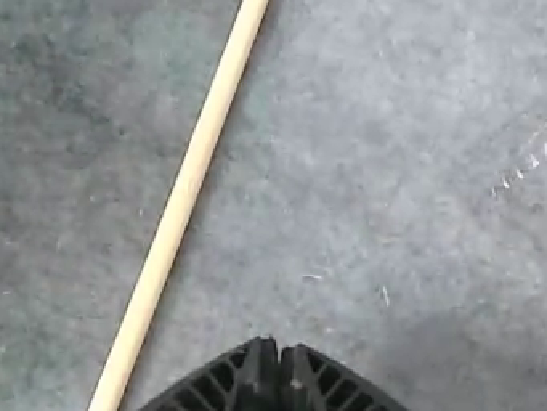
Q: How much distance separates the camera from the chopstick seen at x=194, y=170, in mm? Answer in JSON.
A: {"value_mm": 173}
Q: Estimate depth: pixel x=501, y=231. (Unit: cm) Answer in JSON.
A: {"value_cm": 16.4}
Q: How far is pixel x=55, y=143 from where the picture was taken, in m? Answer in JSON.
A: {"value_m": 0.181}
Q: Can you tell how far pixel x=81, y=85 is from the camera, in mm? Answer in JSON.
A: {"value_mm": 183}
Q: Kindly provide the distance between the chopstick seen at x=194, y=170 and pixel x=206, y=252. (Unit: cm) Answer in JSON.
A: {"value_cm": 1.9}
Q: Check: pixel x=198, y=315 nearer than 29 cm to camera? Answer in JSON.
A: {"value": true}
